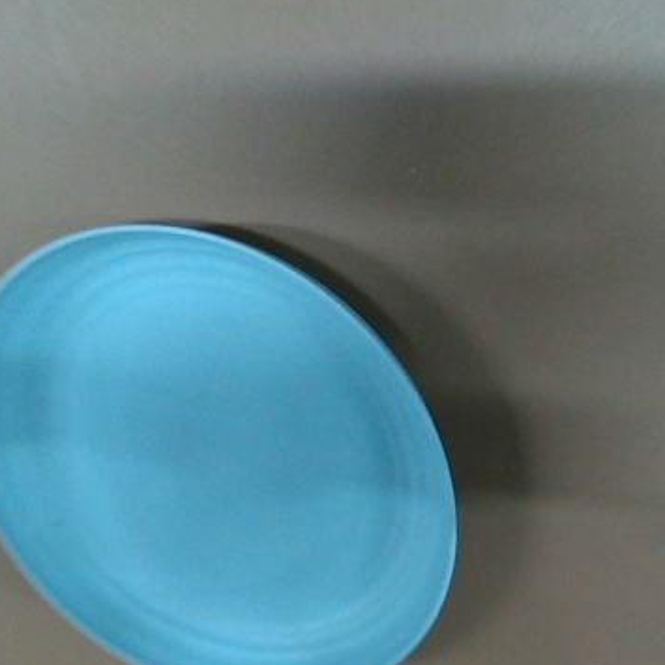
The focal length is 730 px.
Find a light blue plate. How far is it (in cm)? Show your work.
Position in the image: (205, 459)
Edge pixels: (3, 277), (412, 649)
Size in the image = √((412 − 3)² + (649 − 277)²) = 553 px
True size ≈ 20.4 cm
Distance from the camera = focal length × true size / size in the image = 730 × 20.4 / 553 = 26.9 cm
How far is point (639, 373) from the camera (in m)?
0.23
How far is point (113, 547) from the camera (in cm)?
32.1
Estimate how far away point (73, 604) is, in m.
0.32
